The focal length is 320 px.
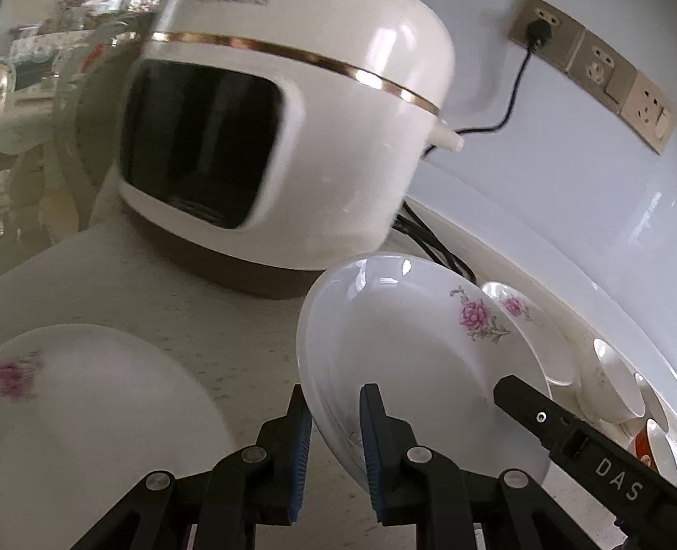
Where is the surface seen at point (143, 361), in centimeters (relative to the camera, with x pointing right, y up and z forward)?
(-10.6, -4.5, 14.6)

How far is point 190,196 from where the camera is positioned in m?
0.166

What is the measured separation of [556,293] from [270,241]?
410 millimetres

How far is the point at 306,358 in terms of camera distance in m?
0.113

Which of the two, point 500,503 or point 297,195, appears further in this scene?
point 297,195

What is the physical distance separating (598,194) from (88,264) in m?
0.542

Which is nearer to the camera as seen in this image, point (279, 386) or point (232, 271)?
point (279, 386)

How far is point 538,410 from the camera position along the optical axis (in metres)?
0.114

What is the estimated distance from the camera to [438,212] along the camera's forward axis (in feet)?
1.371

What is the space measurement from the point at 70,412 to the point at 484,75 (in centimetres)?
49.7

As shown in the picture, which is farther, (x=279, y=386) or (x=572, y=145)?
(x=572, y=145)

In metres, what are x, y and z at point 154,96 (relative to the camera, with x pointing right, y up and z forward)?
(-0.102, 0.104, 0.138)

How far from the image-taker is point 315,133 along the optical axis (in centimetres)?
14.2

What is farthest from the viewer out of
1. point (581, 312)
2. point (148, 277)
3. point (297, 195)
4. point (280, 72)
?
point (581, 312)

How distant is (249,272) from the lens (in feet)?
0.682

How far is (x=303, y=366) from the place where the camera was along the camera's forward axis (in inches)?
4.33

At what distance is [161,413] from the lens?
12.9cm

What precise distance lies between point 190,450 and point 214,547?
0.320 ft

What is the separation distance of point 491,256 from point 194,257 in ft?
1.192

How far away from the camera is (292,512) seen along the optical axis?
0.194 feet

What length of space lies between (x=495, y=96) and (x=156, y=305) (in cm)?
42.4

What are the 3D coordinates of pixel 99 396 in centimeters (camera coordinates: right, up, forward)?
(-12.0, -5.7, 11.8)

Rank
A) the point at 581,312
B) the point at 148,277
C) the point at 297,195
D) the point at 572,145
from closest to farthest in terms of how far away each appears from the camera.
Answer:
the point at 297,195, the point at 148,277, the point at 572,145, the point at 581,312
